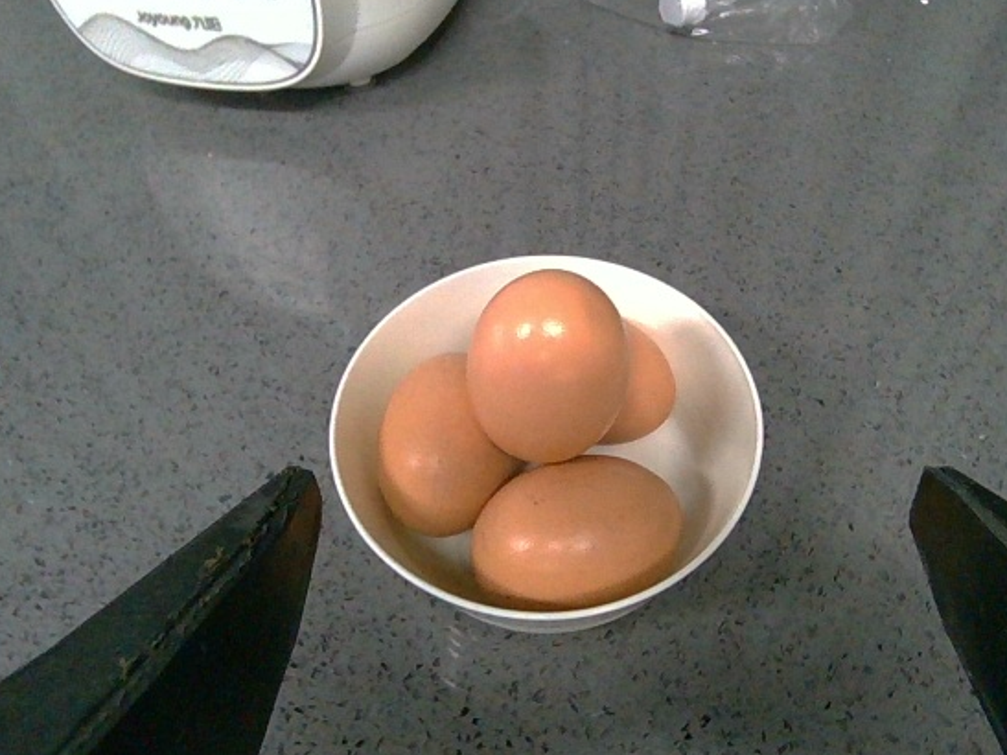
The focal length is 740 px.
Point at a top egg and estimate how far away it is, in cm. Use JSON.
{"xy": [549, 352], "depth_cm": 17.1}
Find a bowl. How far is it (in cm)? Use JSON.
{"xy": [706, 452], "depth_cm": 21.8}
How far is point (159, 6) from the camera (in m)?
0.338
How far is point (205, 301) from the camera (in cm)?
29.7
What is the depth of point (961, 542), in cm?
8.9
